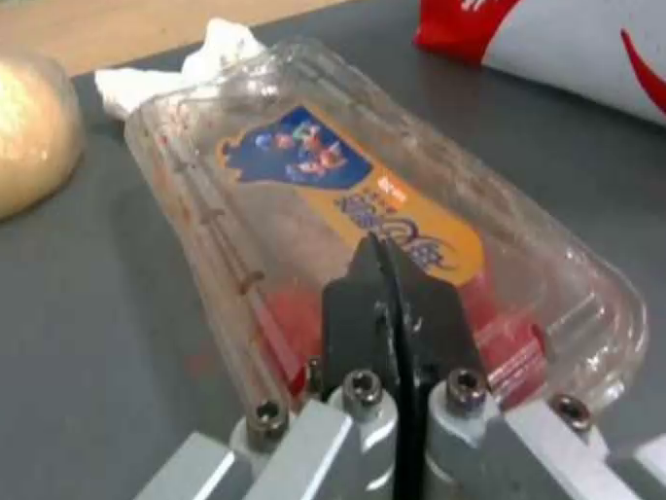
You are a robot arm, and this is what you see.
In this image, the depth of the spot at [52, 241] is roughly 0.220 meters.
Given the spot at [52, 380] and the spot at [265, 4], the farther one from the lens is the spot at [265, 4].
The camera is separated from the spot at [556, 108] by 0.298 meters.
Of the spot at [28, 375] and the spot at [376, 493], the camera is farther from the spot at [28, 375].
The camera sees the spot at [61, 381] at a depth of 0.166 meters.
